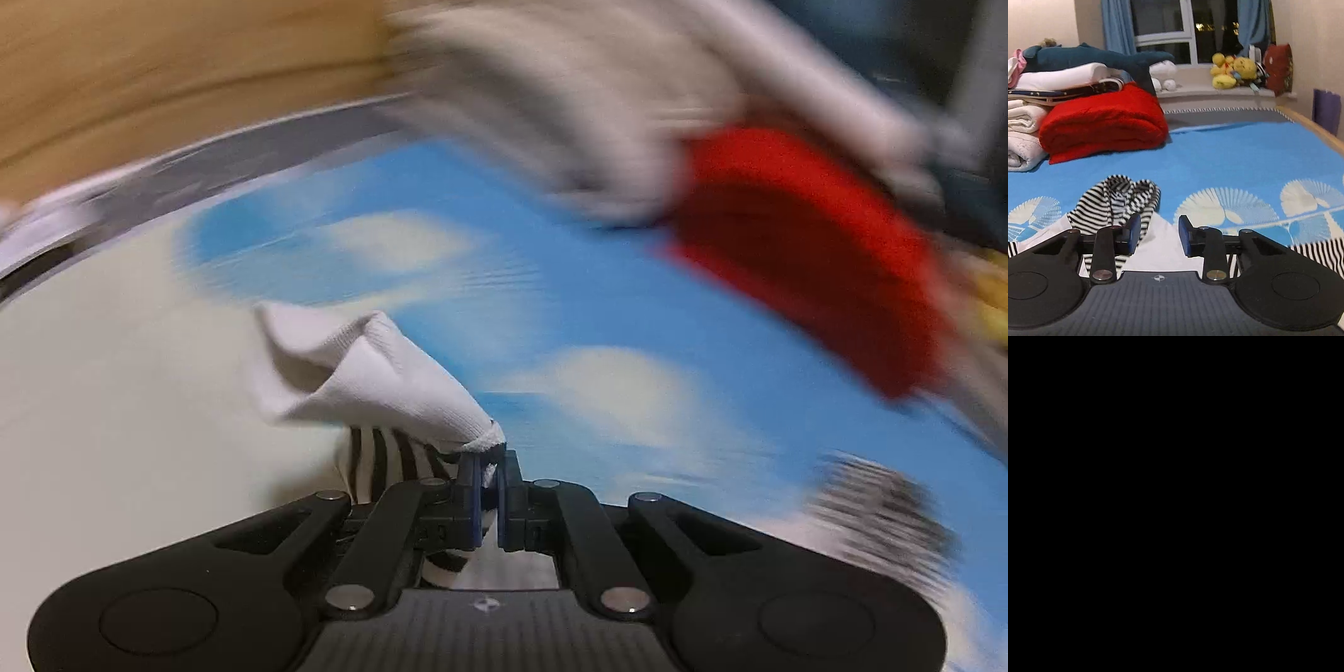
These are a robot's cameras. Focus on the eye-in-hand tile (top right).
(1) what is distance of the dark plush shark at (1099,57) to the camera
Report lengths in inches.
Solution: roughly 30.2 in
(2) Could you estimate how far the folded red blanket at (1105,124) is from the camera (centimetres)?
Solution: roughly 71.0 cm
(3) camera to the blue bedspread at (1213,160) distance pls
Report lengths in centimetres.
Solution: roughly 69.9 cm
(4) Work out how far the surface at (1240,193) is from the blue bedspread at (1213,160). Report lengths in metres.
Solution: roughly 0.199 m
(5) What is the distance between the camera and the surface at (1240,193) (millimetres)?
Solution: roughly 533 mm
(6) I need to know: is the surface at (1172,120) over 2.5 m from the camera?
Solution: nope
